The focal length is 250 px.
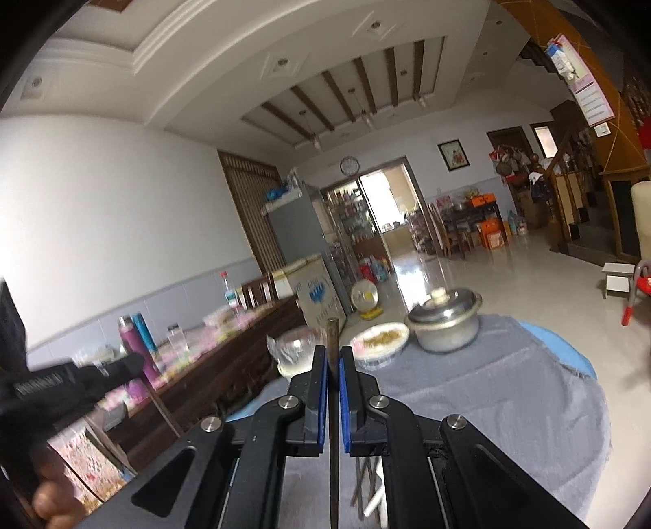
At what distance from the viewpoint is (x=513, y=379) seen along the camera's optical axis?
36.3 cm

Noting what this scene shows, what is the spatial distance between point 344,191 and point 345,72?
2.608m

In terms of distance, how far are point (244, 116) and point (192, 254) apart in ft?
5.804

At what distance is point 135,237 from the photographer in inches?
53.63

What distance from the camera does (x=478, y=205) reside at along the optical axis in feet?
10.862

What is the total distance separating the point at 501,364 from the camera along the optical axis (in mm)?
419

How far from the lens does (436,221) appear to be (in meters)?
4.218

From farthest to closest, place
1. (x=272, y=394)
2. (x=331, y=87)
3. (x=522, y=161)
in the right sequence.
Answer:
(x=522, y=161) > (x=331, y=87) > (x=272, y=394)

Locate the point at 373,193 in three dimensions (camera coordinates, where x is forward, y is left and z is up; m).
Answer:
(4.722, -0.879, 1.862)

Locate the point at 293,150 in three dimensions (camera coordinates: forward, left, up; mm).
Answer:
(3788, 618, 2330)

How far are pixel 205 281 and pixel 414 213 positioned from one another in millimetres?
4066

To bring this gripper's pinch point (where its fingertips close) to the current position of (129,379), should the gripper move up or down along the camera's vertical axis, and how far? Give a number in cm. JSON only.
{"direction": "down", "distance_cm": 3.3}

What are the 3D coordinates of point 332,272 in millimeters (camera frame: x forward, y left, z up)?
(3096, -35, 174)

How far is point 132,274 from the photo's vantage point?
1298 millimetres

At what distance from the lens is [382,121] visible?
12.018 feet

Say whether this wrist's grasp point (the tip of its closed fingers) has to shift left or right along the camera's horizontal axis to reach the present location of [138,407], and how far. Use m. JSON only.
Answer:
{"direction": "left", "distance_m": 0.415}

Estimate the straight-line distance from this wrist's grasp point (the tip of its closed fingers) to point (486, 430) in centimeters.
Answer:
36.0

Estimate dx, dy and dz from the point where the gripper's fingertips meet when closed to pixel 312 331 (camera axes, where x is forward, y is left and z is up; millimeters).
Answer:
(548, 48, -86)

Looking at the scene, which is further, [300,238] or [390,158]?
[390,158]

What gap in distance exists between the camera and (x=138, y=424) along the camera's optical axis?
14.20 inches

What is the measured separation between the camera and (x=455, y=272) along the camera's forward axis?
3.142 m

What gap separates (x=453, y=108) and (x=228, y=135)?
13.370 feet

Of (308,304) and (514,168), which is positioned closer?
(308,304)

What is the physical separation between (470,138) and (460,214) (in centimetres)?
173.9

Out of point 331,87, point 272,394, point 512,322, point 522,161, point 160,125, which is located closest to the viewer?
point 512,322

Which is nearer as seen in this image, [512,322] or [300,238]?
[512,322]

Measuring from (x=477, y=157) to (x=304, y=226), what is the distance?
141.24 inches
